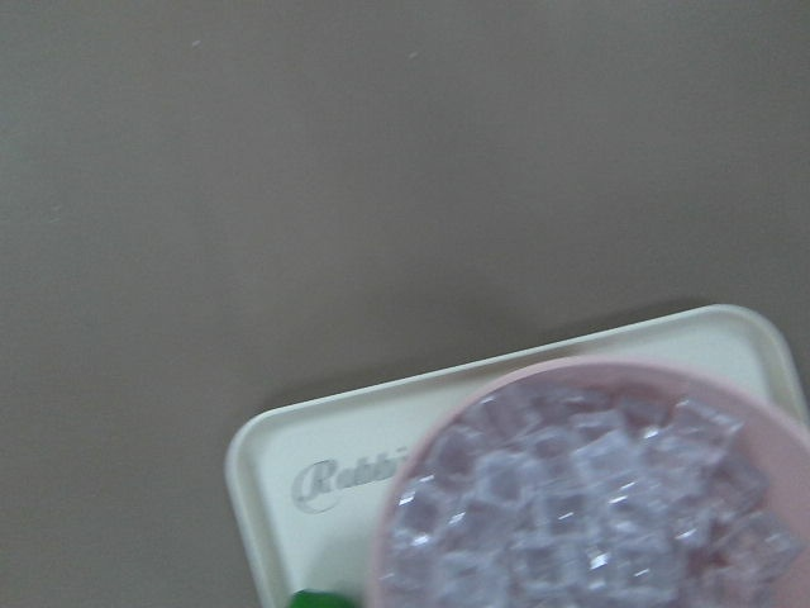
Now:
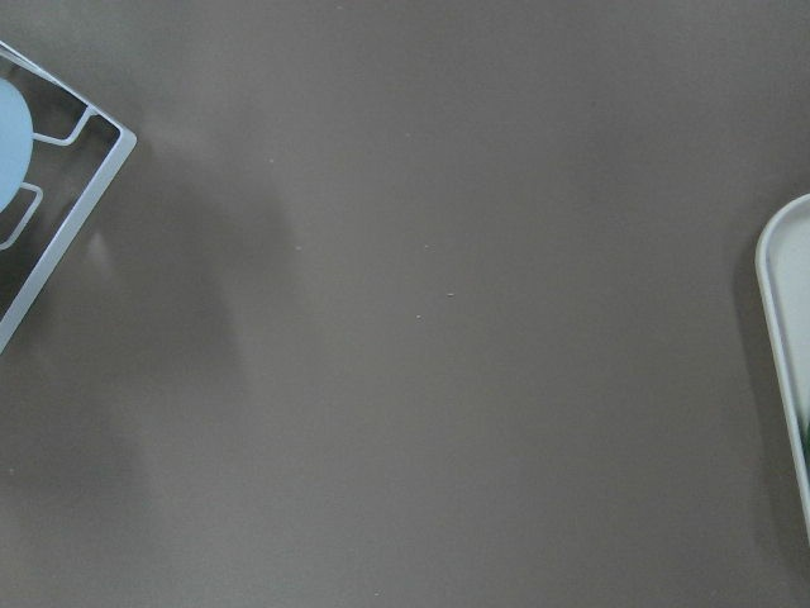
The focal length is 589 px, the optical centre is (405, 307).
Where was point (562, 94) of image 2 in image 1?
[59, 319]
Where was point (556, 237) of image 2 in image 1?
[61, 453]
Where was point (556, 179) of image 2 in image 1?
[57, 399]
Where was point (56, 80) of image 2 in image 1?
out of view
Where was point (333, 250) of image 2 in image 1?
out of view
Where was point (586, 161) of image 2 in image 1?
[83, 381]
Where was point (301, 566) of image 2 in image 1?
out of view
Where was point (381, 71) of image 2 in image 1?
out of view
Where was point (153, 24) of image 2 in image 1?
out of view
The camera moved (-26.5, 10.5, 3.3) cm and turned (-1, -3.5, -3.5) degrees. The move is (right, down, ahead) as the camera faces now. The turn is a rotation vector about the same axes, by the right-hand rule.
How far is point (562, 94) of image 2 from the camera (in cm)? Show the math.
Match in image 1: (59, 319)
Lens distortion: small
Without the rotation = (59, 319) rotated by (1, 3.5, 3.5) degrees = (106, 289)
Shift in x = 106 - 562 = -456 px
Pixels from centre = 106 - 405 = -299 px
Depth = (focal length * move right - pixels from centre * move ahead) / shift = (589 * (-26.5) - (-299) * 3.3) / (-456) = (-15608.5 - (-986.7)) / (-456) = -14621.8 / (-456) = 32.1 cm
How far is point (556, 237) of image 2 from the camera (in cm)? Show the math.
Match in image 1: (61, 453)
Lens distortion: small
Without the rotation = (61, 453) rotated by (1, 3.5, 3.5) degrees = (101, 418)
Shift in x = 101 - 556 = -455 px
Pixels from centre = 101 - 405 = -304 px
Depth = (focal length * move right - pixels from centre * move ahead) / shift = (589 * (-26.5) - (-304) * 3.3) / (-455) = (-15608.5 - (-1003.2)) / (-455) = -14605.3 / (-455) = 32.1 cm
